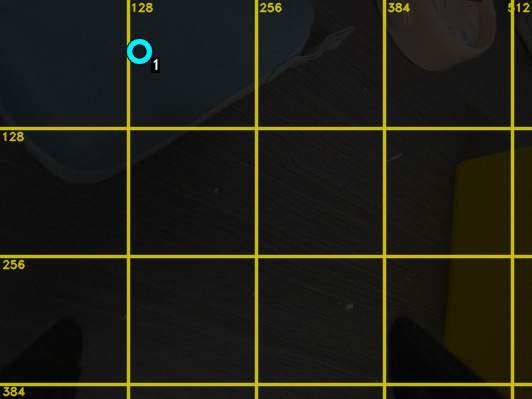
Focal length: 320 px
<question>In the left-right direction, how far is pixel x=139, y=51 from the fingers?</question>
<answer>left by 34 millimeters</answer>
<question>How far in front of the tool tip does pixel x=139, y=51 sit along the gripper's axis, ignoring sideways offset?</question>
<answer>77 millimeters</answer>
